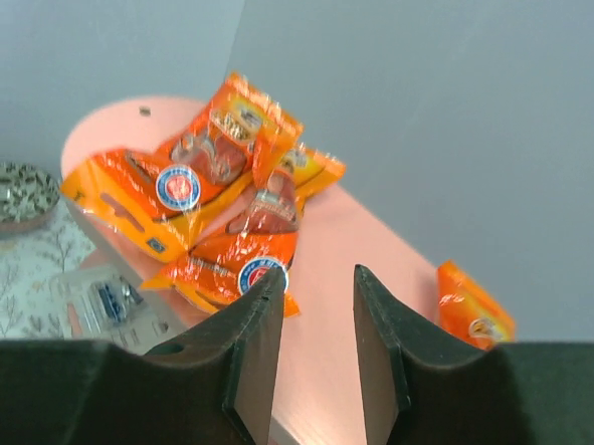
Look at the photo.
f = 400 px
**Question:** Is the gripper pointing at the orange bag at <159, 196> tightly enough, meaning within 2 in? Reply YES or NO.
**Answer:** NO

